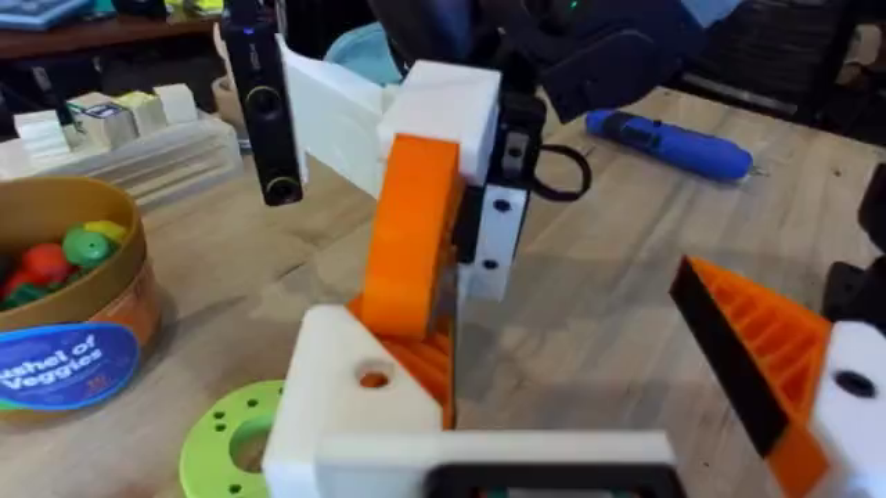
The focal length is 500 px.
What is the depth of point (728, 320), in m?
0.14
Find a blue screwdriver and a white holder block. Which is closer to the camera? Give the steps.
Blue screwdriver: pixel (670, 145), depth ~ 62.0 cm
White holder block: pixel (359, 401), depth ~ 15.6 cm
Compare the depths: 15.6 < 62.0
Answer: white holder block
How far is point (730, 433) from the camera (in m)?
0.33
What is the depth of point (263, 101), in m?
0.27
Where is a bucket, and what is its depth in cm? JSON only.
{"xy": [69, 318], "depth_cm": 26.3}
